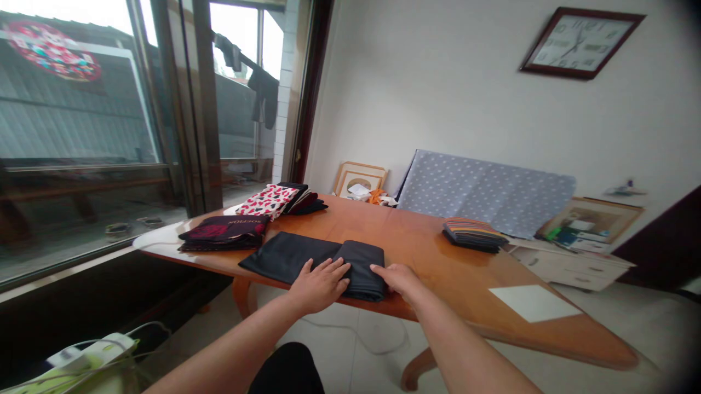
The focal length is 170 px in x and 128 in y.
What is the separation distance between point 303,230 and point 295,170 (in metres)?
1.166

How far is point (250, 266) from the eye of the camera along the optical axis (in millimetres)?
403

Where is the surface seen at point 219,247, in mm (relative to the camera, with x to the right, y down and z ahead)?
(-341, 155, 450)

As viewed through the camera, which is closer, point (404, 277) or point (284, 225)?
point (404, 277)

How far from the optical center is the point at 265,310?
273mm

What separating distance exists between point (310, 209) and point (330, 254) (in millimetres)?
382

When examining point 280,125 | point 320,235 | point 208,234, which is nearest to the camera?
point 208,234

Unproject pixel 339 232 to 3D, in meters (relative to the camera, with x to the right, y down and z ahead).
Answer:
(-0.049, 0.151, 0.646)

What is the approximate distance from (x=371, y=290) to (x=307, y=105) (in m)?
1.616

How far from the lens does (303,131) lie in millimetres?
1437

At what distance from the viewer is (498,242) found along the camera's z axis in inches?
26.79

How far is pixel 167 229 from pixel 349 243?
1.921 feet

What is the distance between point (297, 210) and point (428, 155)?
1222 millimetres

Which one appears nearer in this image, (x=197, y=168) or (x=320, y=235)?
(x=320, y=235)

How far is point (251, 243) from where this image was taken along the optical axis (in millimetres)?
470

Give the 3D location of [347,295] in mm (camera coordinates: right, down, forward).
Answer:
(-10, 265, 373)

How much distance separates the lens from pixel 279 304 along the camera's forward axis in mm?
284

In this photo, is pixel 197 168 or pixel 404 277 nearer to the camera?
pixel 404 277

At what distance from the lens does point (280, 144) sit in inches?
61.28

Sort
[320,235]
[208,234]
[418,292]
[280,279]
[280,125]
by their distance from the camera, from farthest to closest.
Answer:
[280,125], [320,235], [208,234], [280,279], [418,292]

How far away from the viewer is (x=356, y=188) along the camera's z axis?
1728 mm

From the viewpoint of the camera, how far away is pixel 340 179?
71.76 inches

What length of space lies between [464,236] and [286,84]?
69.26 inches
